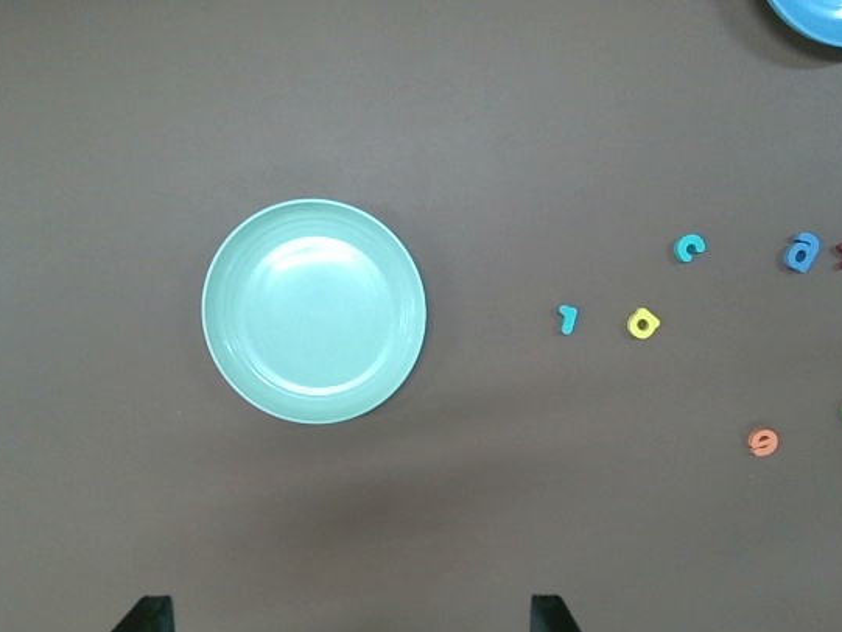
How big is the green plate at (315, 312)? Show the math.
Real span ≈ 19.8 cm
Edges: (313, 200), (313, 424)
Span in the image = 424 - 200 = 224 px
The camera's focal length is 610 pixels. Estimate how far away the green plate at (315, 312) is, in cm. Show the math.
Depth = focal length · real span / span in the image = 610 · 19.8 / 224 = 53.9 cm
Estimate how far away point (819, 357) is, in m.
0.570
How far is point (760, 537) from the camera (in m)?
0.600
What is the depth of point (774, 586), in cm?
60.8
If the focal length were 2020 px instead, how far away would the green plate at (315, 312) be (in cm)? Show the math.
Depth = focal length · real span / span in the image = 2020 · 19.8 / 224 = 178.6 cm
